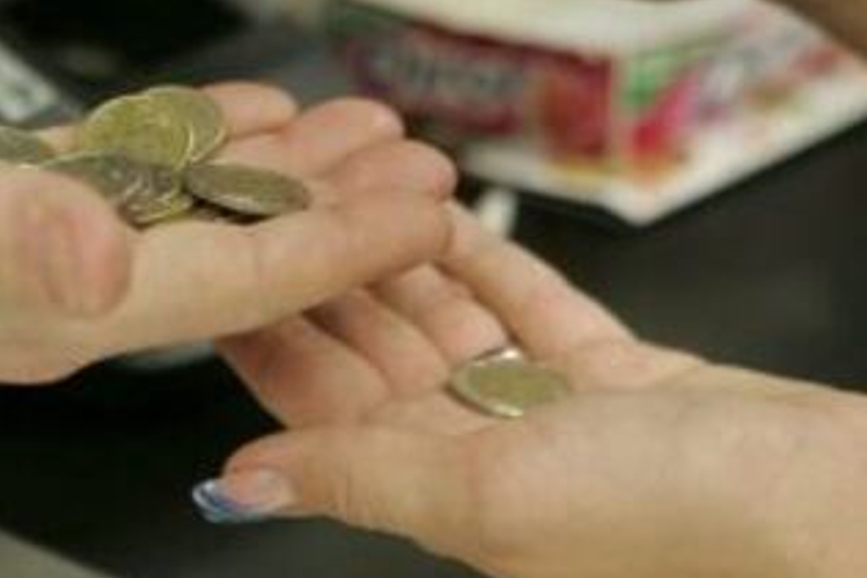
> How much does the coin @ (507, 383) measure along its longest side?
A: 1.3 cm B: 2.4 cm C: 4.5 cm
B
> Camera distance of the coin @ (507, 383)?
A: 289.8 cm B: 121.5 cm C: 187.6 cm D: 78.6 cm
D
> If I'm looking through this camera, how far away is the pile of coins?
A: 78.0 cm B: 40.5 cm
A
